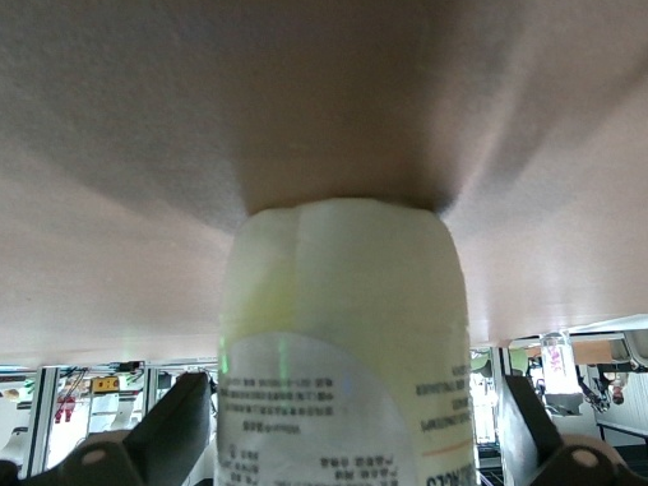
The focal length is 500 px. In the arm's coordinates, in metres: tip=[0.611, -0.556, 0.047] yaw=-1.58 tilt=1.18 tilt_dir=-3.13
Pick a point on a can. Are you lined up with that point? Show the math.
Can: pixel (346, 313)
Spot straight below the gripper: (347, 243)
Error right in the image ≈ 0.003 m
Error up in the image ≈ 0.064 m (measured parallel to the ground, though from here the point appears below the landing spot)
Image right, in the arm's axes = (cos(yaw), sin(yaw)) = (cos(-1.58), sin(-1.58)) = (-0.009, -1.000)
Image up, in the arm's axes = (-sin(yaw), cos(yaw)) = (1.000, -0.009)
Move = error right * image right + error up * image up = 0.003 * (-0.009, -1.000) + 0.064 * (1.000, -0.009) = (0.064, -0.004) m
Goal = tip + move = (0.611, -0.556) + (0.064, -0.004) = (0.675, -0.560) m
Distance to move = sqrt(0.064^2 + (-0.004)^2) = 0.064 m
Lined up (within 0.02 m)? 0.064 >= 0.02, so no
